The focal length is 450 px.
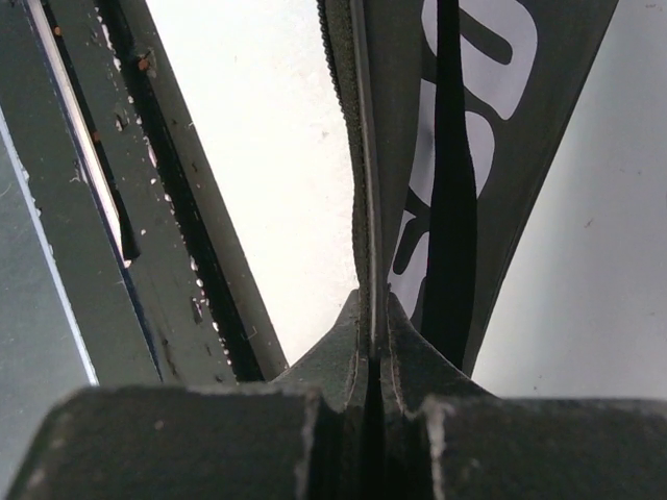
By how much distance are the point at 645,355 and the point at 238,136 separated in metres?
0.288

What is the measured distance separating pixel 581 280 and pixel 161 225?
0.287 m

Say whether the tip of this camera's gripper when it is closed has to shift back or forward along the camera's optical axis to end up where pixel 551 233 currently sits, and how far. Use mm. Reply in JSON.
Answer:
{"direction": "forward", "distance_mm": 97}

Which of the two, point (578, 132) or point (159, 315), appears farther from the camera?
point (159, 315)

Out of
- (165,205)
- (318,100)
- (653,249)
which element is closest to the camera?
(653,249)

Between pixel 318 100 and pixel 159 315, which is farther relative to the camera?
pixel 159 315

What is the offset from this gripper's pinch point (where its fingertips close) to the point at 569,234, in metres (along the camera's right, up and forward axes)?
(0.120, 0.026, 0.094)

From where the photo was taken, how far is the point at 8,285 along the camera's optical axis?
0.400m

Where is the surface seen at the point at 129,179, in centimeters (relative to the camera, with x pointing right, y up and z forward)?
(-15.2, 5.3, 35.3)

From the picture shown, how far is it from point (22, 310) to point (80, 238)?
0.089 metres

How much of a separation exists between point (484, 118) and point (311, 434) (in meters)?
0.237

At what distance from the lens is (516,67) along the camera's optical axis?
23.9 cm

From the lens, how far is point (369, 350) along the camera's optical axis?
95 mm

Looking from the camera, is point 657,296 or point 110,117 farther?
point 110,117

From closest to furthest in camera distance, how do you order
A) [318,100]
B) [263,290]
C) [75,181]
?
[318,100], [263,290], [75,181]

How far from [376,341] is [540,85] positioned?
0.209m

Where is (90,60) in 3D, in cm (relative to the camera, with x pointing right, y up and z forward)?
(-18.6, 14.6, 36.4)

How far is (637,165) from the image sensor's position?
22.8 centimetres

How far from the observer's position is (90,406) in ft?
0.115

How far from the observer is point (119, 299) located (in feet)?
1.168

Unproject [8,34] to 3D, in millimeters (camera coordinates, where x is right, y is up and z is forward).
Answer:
(-261, 174, 389)

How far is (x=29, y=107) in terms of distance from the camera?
0.384 meters

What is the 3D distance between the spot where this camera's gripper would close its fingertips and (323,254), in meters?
0.152

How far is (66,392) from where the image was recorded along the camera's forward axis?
38.2 centimetres

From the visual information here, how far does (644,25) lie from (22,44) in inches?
17.59

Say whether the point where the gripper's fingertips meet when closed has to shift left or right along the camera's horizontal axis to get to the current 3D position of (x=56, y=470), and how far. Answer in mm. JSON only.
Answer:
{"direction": "left", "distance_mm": 32}

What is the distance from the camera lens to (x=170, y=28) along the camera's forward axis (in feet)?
1.109
